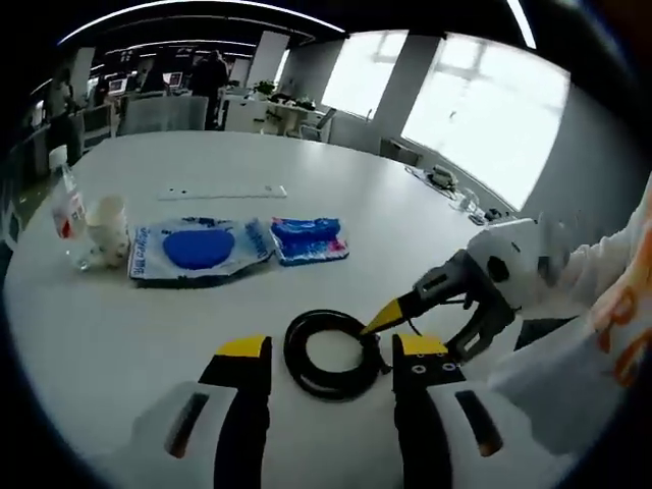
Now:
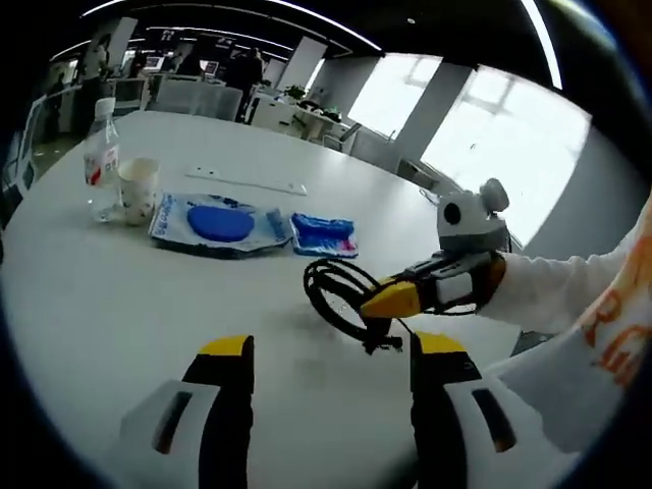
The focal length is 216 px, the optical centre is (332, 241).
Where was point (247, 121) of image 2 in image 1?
[220, 126]
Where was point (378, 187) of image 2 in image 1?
[361, 173]
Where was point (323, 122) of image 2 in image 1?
[297, 113]
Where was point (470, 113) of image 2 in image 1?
[444, 82]
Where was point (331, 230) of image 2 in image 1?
[316, 233]
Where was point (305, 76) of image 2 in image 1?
[272, 70]
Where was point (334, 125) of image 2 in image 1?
[309, 114]
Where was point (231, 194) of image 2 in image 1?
[207, 211]
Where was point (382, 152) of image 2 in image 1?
[361, 134]
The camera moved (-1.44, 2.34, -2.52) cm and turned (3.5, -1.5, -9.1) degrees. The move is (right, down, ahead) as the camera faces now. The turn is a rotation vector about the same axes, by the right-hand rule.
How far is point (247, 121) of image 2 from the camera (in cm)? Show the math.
Same point in image 1: (220, 126)
Lens distortion: too large to triangulate
Estimated depth ~ 249.8 cm
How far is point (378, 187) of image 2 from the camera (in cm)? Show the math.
Same point in image 1: (361, 173)
Lens distortion: small
Without the rotation = (361, 173) rotated by (-3.5, 1.5, 9.1) degrees = (375, 193)
Shift in y = 193 - 187 = 6 px, too small to triangulate
Estimated depth ~ 86.0 cm
